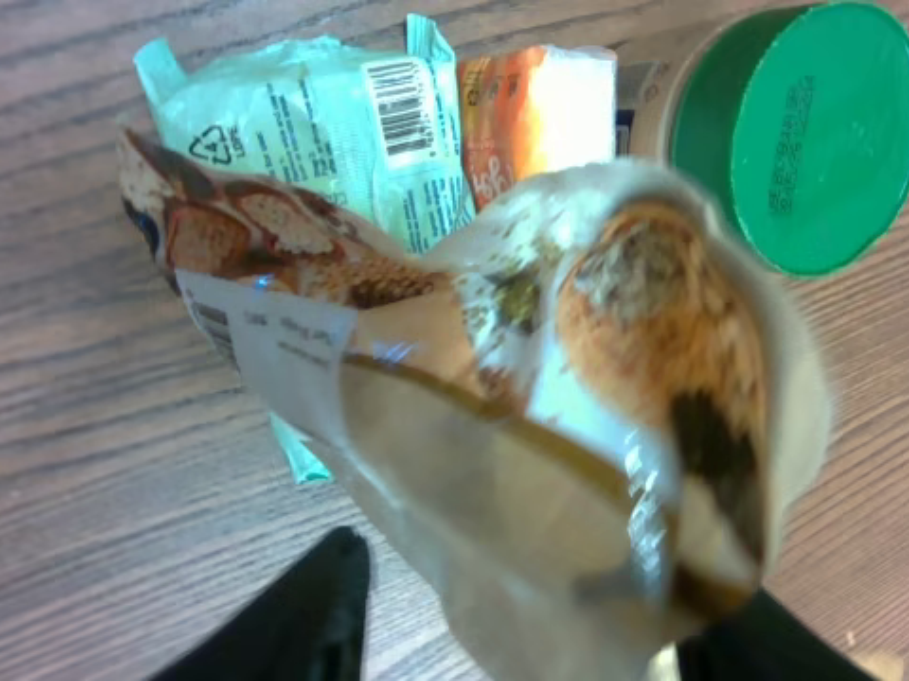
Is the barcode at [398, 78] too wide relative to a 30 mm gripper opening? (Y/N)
N
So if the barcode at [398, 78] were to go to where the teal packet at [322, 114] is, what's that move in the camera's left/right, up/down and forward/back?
17 mm to the left; 12 mm down; 7 mm back
